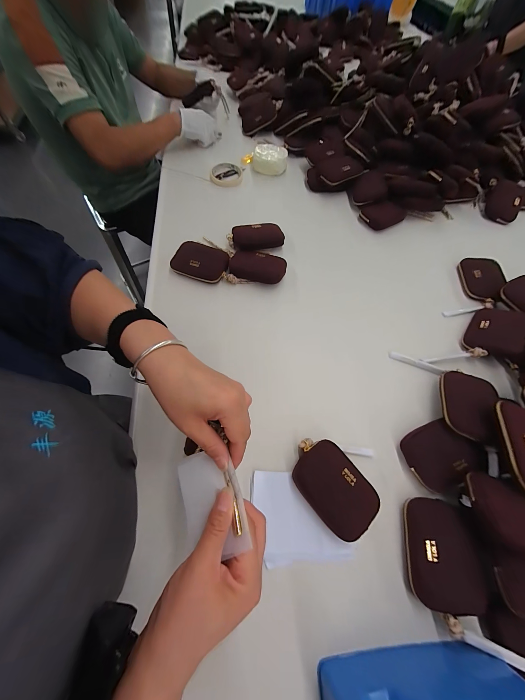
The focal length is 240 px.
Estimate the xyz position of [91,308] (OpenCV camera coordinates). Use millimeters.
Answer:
(-193, -47, 272)

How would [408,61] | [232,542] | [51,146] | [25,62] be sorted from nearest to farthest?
[232,542], [25,62], [51,146], [408,61]

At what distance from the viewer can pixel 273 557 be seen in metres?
0.308

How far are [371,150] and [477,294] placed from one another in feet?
1.641

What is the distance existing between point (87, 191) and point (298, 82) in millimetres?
781

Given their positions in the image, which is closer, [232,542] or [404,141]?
[232,542]

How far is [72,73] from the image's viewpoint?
572 mm

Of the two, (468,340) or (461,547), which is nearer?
(461,547)

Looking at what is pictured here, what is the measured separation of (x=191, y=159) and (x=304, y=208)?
1.210 feet

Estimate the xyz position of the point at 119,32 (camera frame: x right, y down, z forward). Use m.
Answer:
(-0.445, -0.988, 0.749)

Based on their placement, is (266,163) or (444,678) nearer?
(444,678)

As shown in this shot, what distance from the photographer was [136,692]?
6.27 inches

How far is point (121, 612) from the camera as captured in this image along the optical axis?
212mm

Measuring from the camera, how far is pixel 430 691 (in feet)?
0.767

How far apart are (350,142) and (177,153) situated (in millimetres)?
517

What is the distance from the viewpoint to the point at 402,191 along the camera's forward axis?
25.46 inches

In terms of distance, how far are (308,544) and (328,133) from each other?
1012 mm

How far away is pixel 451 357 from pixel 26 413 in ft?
2.003

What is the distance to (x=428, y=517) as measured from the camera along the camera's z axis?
0.323m

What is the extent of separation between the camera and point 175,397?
21.0 centimetres

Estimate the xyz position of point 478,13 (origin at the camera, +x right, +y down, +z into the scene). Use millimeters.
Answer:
(1040, -1623, 1159)

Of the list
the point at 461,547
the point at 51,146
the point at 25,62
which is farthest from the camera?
the point at 51,146

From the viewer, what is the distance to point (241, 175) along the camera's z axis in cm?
67.7
